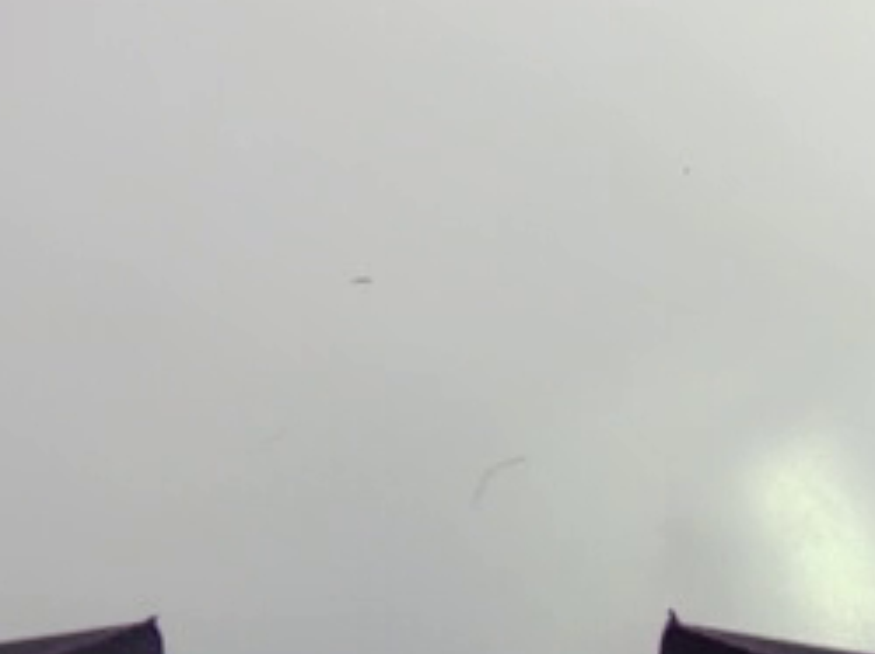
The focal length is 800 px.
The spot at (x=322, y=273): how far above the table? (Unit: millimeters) 0
